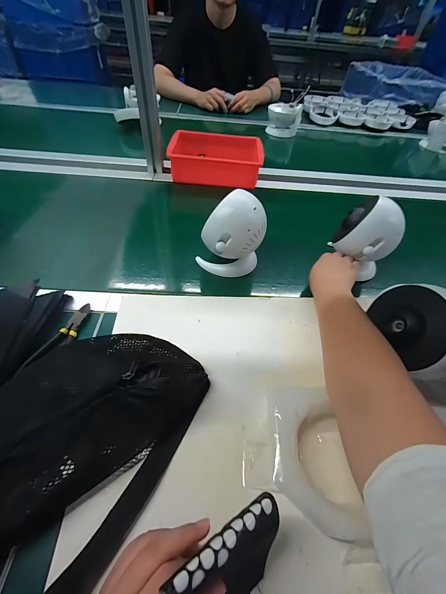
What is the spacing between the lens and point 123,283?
1.489 ft

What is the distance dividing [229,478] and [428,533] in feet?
0.587

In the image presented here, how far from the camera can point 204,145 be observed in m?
0.762

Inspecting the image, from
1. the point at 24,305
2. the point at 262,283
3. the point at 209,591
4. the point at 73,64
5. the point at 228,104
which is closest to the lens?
the point at 209,591

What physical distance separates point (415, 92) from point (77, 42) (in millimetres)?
2069

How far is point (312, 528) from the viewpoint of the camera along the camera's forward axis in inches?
10.18

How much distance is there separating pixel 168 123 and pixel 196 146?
0.415 metres

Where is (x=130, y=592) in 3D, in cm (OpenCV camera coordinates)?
(-6.1, 19.4, 17.1)

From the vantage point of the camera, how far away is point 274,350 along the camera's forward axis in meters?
0.383

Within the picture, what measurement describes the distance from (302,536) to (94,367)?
273mm

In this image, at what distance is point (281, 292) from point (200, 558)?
1.221 ft

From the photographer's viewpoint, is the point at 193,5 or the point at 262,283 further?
the point at 193,5

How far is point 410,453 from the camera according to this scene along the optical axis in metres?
0.189

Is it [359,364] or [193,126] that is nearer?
[359,364]

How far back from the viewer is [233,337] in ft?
1.311

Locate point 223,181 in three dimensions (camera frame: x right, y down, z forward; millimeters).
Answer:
(2, -307, 694)

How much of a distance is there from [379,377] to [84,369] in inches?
12.01

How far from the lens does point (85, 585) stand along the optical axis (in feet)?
0.716

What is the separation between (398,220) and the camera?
0.435 meters

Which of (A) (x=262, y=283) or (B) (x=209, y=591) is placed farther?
(A) (x=262, y=283)

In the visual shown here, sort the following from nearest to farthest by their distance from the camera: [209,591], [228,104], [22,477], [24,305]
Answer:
[209,591] < [22,477] < [24,305] < [228,104]

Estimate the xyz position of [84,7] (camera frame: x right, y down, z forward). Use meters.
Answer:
(-0.874, -1.826, 1.652)

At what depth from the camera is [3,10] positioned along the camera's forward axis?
61.23 inches
